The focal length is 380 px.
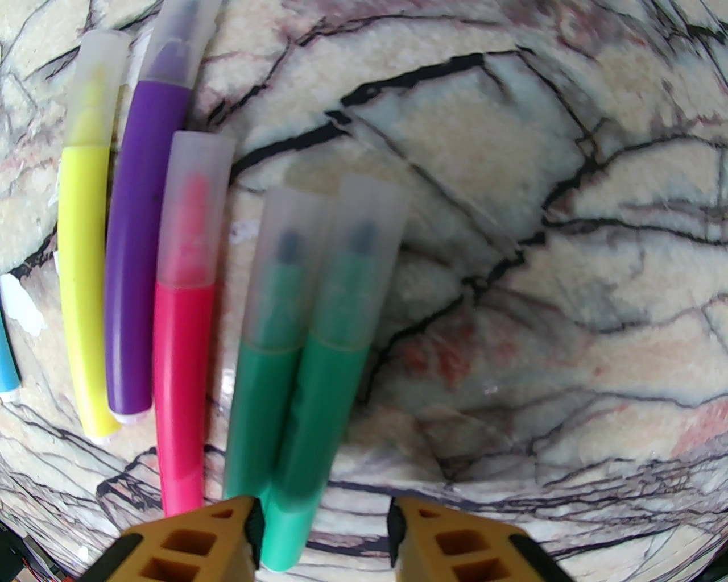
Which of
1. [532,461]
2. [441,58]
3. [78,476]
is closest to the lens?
[441,58]

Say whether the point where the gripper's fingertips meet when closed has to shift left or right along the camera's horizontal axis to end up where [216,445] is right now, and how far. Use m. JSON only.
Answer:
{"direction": "left", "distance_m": 0.038}

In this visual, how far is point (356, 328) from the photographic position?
0.082m

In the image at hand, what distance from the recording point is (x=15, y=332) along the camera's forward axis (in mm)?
121

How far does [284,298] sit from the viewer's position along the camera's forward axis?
0.085 metres

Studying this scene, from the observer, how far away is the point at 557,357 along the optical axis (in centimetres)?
8.5

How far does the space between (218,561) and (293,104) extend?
98 mm

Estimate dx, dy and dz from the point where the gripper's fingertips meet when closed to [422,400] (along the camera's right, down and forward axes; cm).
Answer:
(2.2, -2.1, 0.5)

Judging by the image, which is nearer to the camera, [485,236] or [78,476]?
[485,236]

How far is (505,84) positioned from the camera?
71 millimetres

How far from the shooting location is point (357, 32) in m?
0.073

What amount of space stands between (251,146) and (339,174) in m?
0.022

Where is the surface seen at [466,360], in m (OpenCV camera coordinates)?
(0.034, 0.016, 0.090)

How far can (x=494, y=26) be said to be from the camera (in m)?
0.067

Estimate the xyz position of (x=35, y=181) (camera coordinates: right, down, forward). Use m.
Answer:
(-0.104, -0.040, 0.099)

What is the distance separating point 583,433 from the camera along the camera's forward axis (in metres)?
0.089

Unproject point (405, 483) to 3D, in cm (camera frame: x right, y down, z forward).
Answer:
(2.3, 5.7, 10.3)

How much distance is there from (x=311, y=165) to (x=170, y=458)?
0.301 feet

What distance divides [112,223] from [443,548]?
0.109 meters

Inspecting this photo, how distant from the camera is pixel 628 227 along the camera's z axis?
0.073 m

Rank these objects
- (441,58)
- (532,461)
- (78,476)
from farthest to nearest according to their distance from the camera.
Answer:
1. (78,476)
2. (532,461)
3. (441,58)

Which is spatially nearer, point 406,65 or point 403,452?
point 406,65

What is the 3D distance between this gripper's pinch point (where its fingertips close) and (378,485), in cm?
2.2

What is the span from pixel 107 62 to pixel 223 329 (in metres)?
0.087

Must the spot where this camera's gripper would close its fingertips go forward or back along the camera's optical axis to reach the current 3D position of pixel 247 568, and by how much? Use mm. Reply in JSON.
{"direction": "back", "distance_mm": 25}

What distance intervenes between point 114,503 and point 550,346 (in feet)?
0.615
